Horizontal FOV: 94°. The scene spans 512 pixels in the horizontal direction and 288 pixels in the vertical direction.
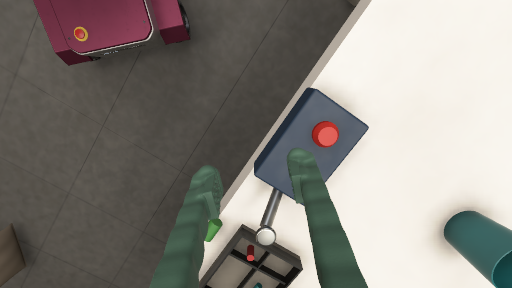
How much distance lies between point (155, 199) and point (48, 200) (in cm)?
59.2

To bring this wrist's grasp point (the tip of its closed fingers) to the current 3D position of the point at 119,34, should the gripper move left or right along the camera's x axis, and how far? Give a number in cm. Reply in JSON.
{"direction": "left", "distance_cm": 48.8}

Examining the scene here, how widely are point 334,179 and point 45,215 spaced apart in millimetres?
1671

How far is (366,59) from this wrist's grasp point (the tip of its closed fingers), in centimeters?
26.1

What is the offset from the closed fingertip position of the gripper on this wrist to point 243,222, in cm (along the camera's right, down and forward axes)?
(-2.0, 11.0, 22.7)

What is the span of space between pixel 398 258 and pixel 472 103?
280mm

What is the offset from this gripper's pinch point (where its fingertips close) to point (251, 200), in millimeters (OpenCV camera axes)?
(-6, 71, 216)

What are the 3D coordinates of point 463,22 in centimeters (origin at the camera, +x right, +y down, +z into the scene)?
(27.8, -16.3, 31.9)

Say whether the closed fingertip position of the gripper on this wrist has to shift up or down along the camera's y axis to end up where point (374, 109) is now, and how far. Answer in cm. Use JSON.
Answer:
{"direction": "up", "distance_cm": 7.2}

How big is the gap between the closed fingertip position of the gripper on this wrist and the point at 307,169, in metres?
0.045

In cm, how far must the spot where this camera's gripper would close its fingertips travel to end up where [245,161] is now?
110.3

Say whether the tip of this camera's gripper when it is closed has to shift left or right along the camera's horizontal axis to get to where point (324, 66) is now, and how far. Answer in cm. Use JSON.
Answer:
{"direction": "right", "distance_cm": 9.8}

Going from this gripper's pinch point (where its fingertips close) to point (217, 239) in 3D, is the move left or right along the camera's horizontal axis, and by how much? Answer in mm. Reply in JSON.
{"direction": "left", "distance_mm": 65}

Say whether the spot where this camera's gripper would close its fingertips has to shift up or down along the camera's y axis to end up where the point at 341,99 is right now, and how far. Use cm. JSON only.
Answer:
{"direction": "up", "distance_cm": 8.6}

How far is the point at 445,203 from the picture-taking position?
393 mm

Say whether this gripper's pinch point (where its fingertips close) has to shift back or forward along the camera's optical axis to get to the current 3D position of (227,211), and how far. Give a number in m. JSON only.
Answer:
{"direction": "forward", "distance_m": 0.221}

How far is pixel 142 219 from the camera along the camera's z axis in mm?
1361

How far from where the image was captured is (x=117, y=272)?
146.0 cm

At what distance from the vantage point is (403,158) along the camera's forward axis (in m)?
0.371

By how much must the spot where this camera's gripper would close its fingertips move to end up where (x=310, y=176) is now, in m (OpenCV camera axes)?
(0.031, -0.003, -0.040)
